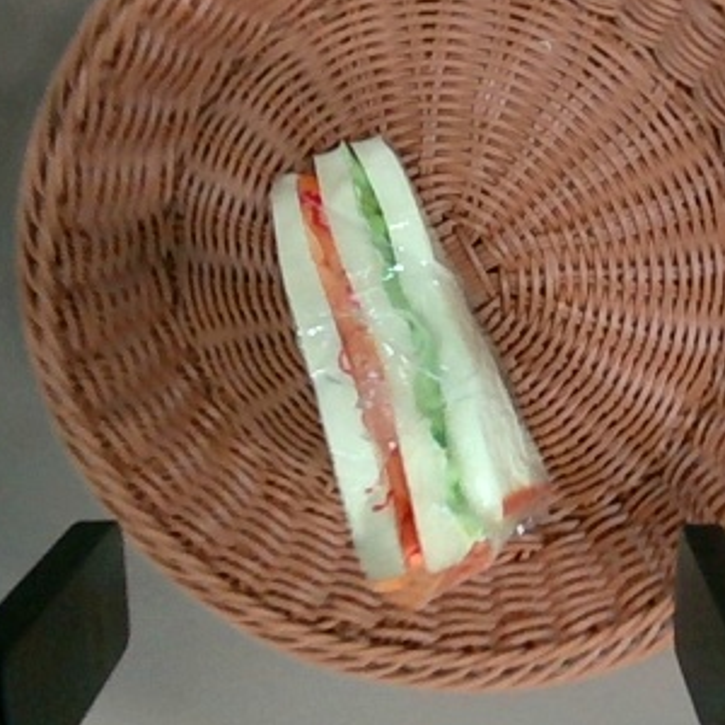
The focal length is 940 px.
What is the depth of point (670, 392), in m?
0.35
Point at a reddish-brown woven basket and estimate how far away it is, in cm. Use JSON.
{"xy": [665, 129], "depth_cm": 33.0}
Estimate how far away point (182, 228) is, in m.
0.36
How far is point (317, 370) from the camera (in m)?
0.28
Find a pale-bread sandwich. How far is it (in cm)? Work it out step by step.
Position in the image: (402, 373)
Edges: (316, 402), (477, 329)
Span in the image = √((477 - 316)² + (402 - 329)²) = 177 px
Real span ≈ 5.3 cm
Depth = focal length · real span / span in the image = 940 · 5.3 / 177 = 28.1 cm
